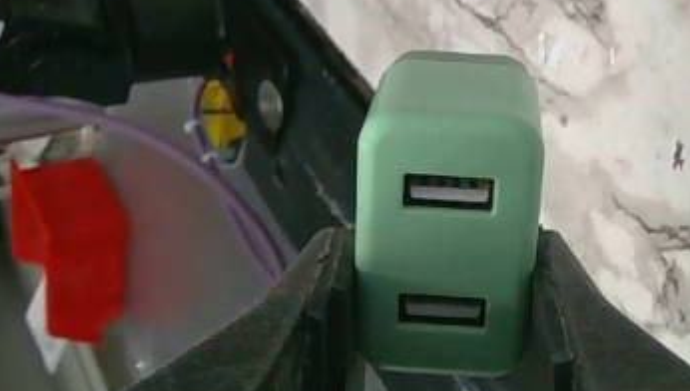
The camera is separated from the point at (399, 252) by 122 mm.
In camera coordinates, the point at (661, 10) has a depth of 257 mm.
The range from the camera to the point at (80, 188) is 917 mm.
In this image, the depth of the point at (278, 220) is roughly 557 mm.
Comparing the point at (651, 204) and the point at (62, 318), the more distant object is the point at (62, 318).
